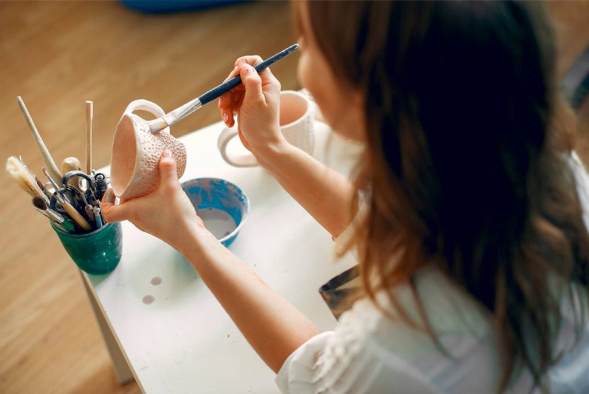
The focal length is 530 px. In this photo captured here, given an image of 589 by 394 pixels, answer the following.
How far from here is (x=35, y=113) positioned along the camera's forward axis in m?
1.69

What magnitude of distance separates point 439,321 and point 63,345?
40.4 inches

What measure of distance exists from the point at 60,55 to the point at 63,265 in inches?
33.9

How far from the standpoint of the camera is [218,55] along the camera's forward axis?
1.83 m

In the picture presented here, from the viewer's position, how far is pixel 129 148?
2.07ft

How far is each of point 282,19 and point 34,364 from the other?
137cm

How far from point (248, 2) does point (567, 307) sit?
1.78 metres

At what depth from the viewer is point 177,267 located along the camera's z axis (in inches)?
27.8

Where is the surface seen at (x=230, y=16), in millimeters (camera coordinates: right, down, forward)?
(-234, -663, 1959)

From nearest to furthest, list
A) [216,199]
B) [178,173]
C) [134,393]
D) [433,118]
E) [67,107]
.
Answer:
[433,118], [178,173], [216,199], [134,393], [67,107]

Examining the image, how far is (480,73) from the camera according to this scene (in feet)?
1.27

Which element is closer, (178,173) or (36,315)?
(178,173)

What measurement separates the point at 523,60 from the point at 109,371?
1074 mm

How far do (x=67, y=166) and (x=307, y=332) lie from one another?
36 centimetres

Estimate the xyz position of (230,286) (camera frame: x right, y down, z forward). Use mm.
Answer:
(-70, 98, 582)

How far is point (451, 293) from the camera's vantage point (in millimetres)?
463

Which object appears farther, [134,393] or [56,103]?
[56,103]

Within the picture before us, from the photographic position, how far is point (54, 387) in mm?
1141

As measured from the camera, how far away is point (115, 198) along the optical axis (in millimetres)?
649

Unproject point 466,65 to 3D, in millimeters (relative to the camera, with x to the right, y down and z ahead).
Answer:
(123, -95, 383)

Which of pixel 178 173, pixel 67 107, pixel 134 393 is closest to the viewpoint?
pixel 178 173

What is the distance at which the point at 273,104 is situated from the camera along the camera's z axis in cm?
70
